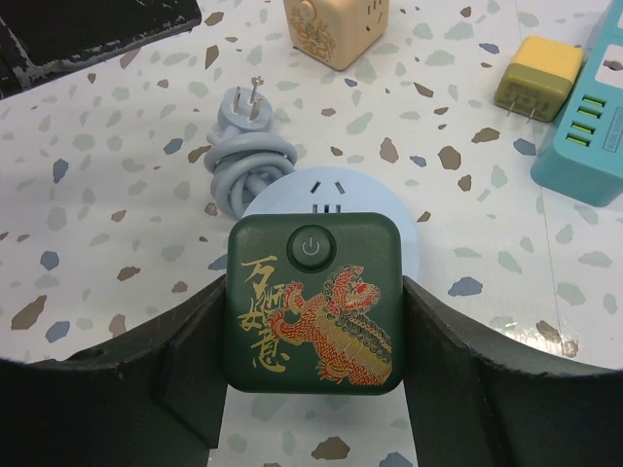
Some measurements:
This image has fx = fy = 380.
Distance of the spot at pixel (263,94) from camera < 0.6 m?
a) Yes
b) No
a)

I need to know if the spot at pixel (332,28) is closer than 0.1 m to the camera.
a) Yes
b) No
b)

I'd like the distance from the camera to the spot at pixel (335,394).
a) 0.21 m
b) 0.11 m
b)

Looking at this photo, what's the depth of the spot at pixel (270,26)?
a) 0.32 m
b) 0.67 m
a)

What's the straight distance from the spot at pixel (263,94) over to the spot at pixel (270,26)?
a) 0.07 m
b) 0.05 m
a)

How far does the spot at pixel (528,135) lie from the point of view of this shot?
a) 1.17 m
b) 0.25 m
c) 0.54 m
b)

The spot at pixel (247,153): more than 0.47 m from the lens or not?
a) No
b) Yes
a)

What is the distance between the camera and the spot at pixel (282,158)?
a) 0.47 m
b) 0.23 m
b)

